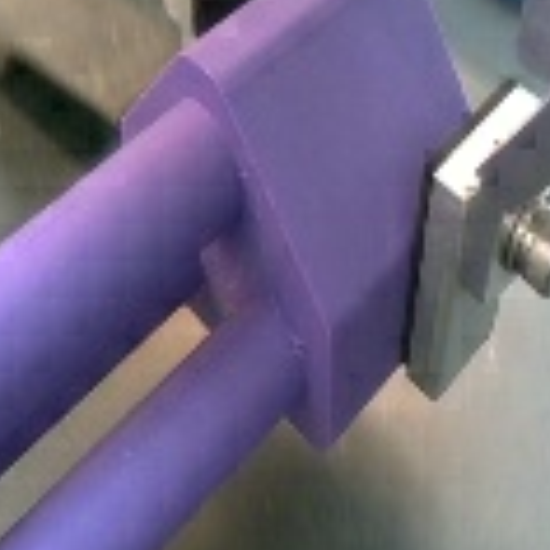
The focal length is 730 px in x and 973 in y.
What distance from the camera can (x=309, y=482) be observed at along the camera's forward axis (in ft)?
0.523

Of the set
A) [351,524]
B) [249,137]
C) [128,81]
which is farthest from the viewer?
[128,81]

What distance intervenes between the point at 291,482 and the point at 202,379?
0.173 feet

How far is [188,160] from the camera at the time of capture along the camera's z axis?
0.110m

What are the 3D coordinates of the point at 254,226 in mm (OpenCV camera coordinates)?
(-3, -5, 115)

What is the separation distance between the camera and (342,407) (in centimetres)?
12.3

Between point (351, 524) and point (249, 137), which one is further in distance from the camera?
point (351, 524)

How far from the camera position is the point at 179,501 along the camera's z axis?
4.28 inches

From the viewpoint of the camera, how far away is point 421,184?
11.6cm

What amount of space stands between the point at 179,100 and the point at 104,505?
1.91 inches

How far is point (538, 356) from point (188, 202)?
0.105 m

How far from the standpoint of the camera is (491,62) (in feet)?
0.795

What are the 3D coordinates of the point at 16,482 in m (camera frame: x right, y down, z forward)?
(-0.058, 0.035, 0.162)

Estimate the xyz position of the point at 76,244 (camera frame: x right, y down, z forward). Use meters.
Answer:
(-0.027, -0.003, 0.102)

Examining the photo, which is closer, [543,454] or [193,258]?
[193,258]

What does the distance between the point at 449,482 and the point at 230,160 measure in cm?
8.0

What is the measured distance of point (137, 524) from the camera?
0.105 meters

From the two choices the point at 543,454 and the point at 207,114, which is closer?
the point at 207,114

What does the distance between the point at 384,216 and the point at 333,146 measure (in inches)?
0.46

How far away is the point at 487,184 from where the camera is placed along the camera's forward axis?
105 mm

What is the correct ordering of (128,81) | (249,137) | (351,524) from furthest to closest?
(128,81), (351,524), (249,137)

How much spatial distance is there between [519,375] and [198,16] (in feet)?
0.317

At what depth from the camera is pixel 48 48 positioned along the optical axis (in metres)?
0.241
